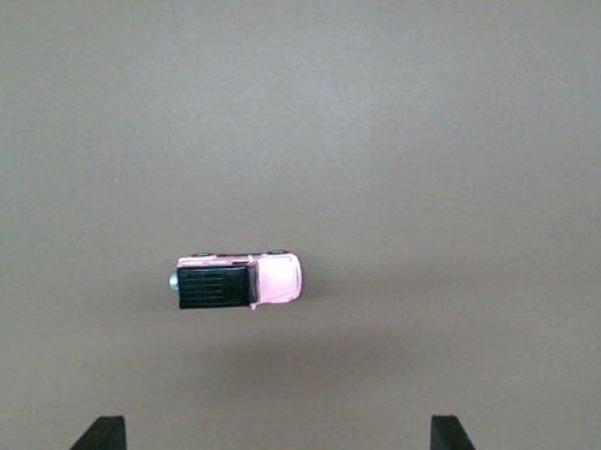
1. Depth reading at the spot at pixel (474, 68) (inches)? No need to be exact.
It's 21 in away.
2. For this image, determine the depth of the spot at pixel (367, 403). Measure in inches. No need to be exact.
Looks like 23 in.
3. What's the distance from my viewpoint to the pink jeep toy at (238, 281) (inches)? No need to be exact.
The depth is 20 in.
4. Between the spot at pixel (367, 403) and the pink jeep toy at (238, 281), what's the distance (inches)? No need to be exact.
About 8 in.
